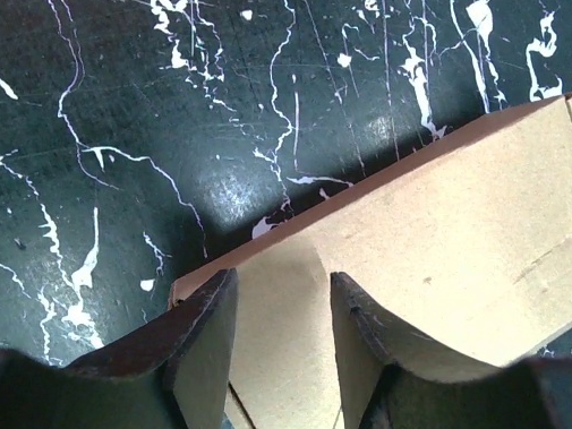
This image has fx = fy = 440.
The point at (486,246) — depth (cm)? A rough figure will do. 18 centimeters
Report the depth value at the point at (158,91). Report lengths in cm. A rough figure will do. 19 centimeters
distance the point at (549,222) and the point at (486,246)
Report lengths in cm. A rough figure will do. 3 centimeters
distance camera the point at (39,127)
Report lengths in cm. A rough figure will do. 18 centimeters
Which one is closer up, the point at (6,88) or the point at (339,5)? the point at (6,88)
